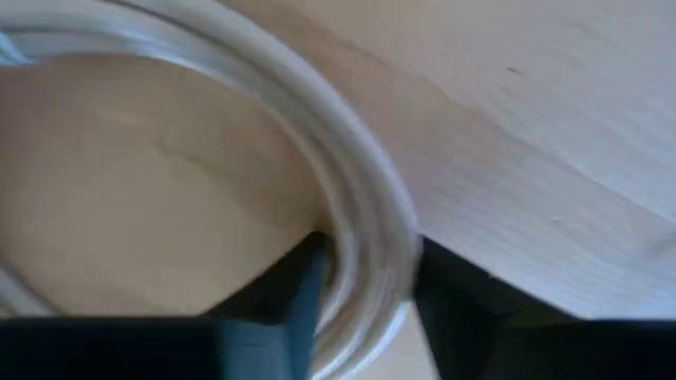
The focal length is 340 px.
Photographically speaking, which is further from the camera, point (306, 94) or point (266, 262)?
point (266, 262)

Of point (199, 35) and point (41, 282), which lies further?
point (41, 282)

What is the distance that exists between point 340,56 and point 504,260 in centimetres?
7.9

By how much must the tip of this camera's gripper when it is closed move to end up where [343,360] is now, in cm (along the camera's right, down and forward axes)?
(-0.8, 3.7, 0.1)

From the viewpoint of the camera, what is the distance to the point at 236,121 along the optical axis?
8.4 centimetres

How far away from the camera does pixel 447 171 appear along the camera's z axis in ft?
0.31

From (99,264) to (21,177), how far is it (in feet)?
0.10

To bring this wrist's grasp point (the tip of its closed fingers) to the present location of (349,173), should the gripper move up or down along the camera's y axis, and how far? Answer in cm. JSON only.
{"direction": "up", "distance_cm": 2.3}

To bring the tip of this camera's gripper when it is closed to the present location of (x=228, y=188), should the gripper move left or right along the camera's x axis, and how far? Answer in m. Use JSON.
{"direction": "left", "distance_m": 0.039}

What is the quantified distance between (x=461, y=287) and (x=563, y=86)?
60 mm

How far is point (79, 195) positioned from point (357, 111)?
7.6 centimetres

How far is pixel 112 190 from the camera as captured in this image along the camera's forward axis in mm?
89

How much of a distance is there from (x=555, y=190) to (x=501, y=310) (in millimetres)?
55

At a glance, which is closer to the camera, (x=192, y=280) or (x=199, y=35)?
(x=199, y=35)

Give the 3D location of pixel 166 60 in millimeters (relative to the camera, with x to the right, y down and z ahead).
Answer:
(-40, -31, 80)

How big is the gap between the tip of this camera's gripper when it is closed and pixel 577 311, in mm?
76

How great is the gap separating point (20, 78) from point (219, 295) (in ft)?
0.25

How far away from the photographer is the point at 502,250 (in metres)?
0.10

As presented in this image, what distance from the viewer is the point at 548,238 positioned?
10.4cm

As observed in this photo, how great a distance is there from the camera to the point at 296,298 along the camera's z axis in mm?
64

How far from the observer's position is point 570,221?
0.10m

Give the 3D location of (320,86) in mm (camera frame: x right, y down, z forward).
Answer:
(-4, -25, 82)

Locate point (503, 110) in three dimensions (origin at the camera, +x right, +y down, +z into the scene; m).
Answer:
(0.044, -0.021, 0.089)

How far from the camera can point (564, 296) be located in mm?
113

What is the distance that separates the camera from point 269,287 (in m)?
0.07
